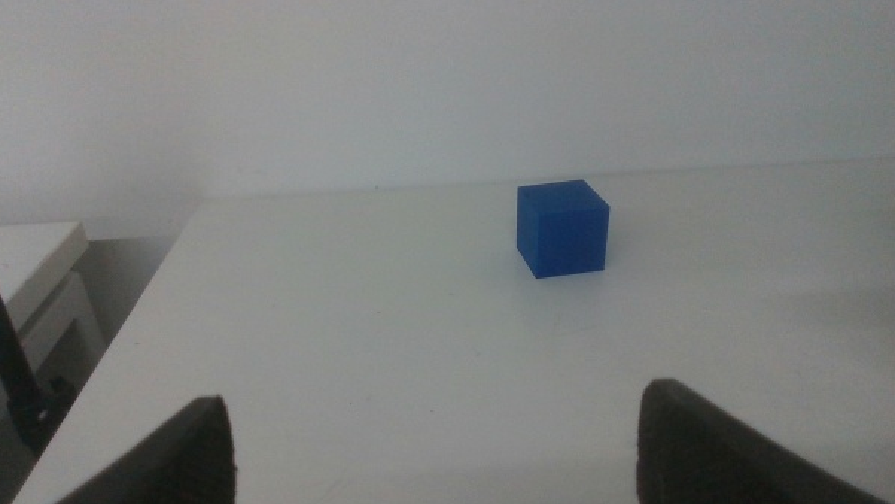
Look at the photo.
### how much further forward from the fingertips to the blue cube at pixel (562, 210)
Roughly 34.1 cm.

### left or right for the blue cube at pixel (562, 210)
Right, as far as I can tell.

